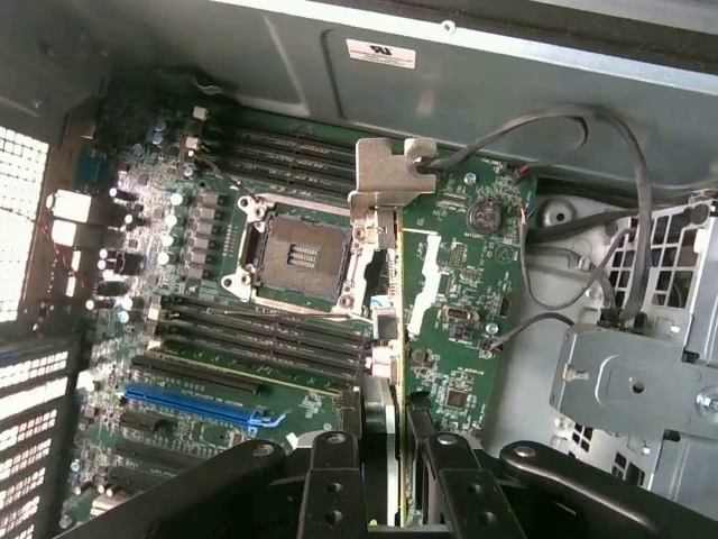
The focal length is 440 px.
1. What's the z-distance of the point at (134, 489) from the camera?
approximately 308 millimeters
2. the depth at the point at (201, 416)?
approximately 302 millimeters
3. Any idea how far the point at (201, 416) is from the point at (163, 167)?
approximately 174 millimeters
